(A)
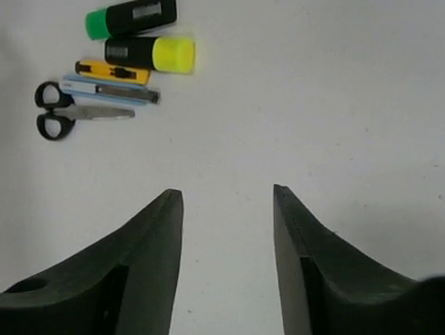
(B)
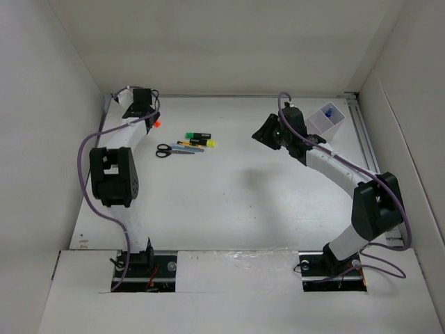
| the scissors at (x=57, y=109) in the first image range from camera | 19.1 in |
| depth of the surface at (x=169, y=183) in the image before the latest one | 15.6 in |
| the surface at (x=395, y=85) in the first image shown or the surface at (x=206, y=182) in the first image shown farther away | the surface at (x=206, y=182) in the first image shown |
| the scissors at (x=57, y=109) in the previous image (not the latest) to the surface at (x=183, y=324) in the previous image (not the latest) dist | 10.1 in |
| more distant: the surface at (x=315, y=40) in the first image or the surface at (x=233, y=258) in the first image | the surface at (x=233, y=258) in the first image |
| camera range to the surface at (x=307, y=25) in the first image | 11.4 in |
